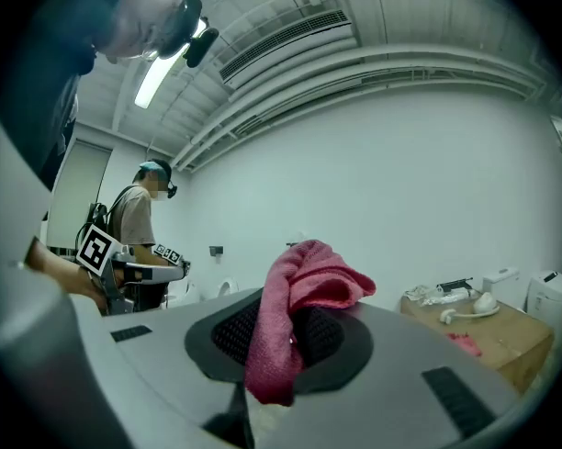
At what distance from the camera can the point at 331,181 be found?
109.5cm

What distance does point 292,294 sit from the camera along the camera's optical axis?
83mm

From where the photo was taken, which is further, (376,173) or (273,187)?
(273,187)

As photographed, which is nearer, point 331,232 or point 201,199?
point 331,232

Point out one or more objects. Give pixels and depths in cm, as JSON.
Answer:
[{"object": "pink cloth", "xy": [300, 285], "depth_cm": 8.9}]

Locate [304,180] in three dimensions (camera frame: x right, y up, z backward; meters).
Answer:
(0.212, 0.400, -1.222)

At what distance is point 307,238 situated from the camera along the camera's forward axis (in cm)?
115.6

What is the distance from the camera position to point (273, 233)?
132.8cm

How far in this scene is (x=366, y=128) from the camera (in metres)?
0.965

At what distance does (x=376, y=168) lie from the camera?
92.2cm

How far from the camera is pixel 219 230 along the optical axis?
68.53 inches

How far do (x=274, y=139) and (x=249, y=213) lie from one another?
35.69 inches

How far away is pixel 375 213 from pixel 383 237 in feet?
0.603

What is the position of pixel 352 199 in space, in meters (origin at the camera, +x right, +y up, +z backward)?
(0.551, 0.192, -1.002)

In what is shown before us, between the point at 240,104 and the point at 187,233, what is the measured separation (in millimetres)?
2151

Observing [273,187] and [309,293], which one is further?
[273,187]

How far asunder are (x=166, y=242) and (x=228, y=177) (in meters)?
1.494

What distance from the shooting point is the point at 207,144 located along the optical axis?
5.445 feet
